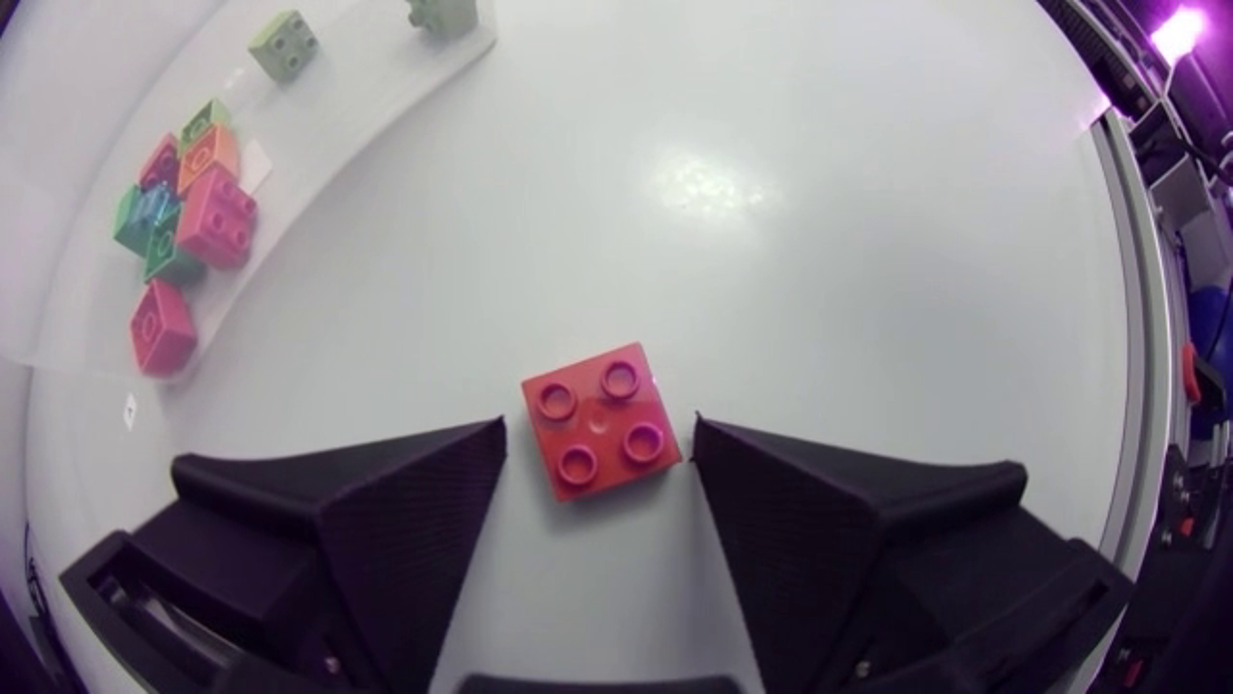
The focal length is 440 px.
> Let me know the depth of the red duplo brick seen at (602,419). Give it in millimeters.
103 millimeters
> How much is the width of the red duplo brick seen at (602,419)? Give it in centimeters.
3 centimeters
